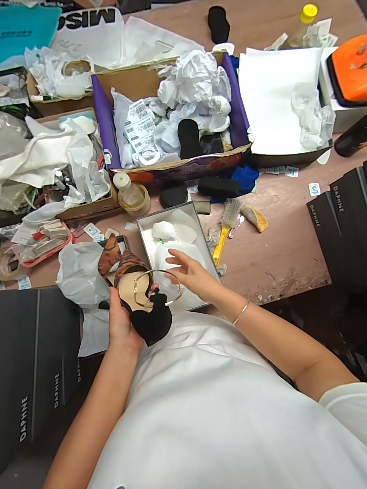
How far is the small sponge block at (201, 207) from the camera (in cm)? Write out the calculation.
Edges: (193, 206), (210, 206)
Physical size across the view ≈ 5.7 cm
Size in the image = 210 − 193 = 17 px
Focal length ≈ 190 px
Depth = focal length × physical size ÷ size in the image = 190 × 5.7 ÷ 17 = 63.7 cm
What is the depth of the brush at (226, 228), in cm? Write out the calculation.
Edges: (235, 198), (217, 266)
Physical size across the view ≈ 22.5 cm
Size in the image = √((235 − 217)² + (266 − 198)²) = 70 px
Depth = focal length × physical size ÷ size in the image = 190 × 22.5 ÷ 70 = 61.1 cm
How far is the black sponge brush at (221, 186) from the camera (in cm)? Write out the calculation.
Edges: (198, 184), (239, 191)
Physical size across the view ≈ 13.1 cm
Size in the image = √((239 − 198)² + (191 − 184)²) = 42 px
Depth = focal length × physical size ÷ size in the image = 190 × 13.1 ÷ 42 = 59.3 cm
